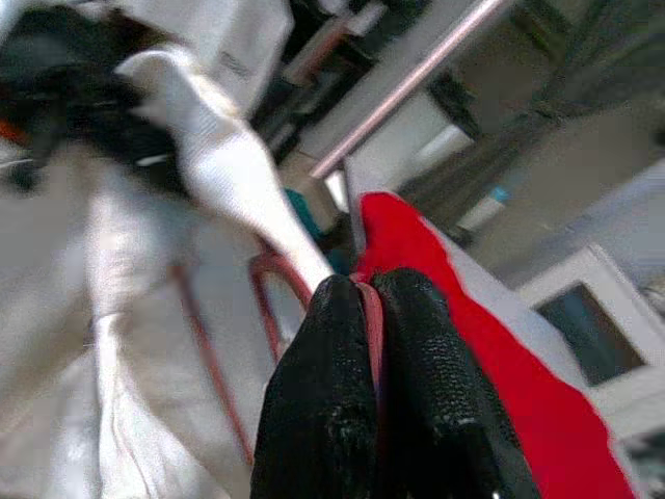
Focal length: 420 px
[INFO] depth margin point (136, 178) over point (296, 231): 6.5 cm
[INFO] distance point (136, 178) to point (168, 233): 3.6 cm
[INFO] point (168, 233) z distance from camera: 24.8 cm
